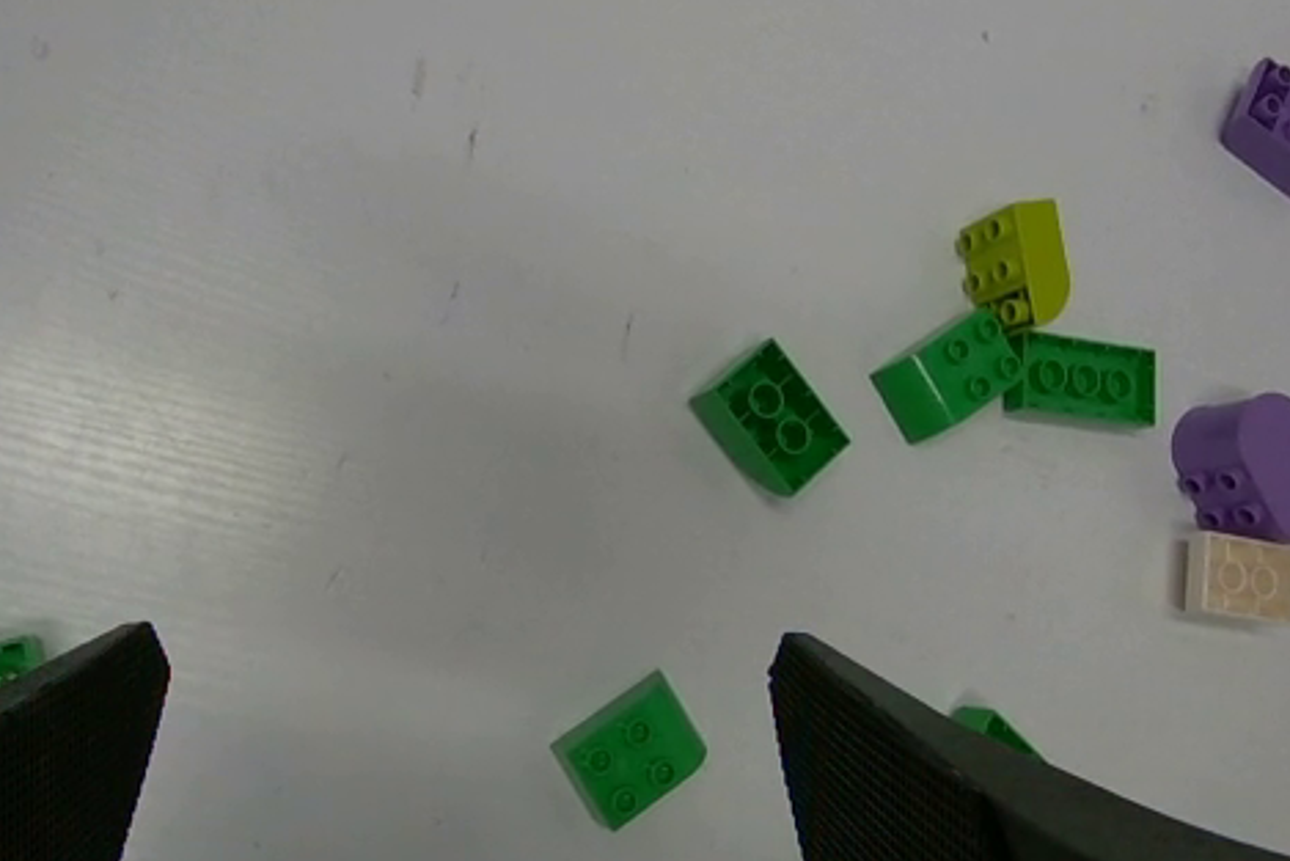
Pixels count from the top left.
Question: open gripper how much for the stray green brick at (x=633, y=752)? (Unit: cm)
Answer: I'd say 4.5 cm.

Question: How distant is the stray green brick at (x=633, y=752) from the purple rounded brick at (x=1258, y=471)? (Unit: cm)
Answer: I'd say 27.3 cm.

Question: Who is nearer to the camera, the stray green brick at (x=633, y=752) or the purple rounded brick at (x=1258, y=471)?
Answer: The stray green brick, it seems.

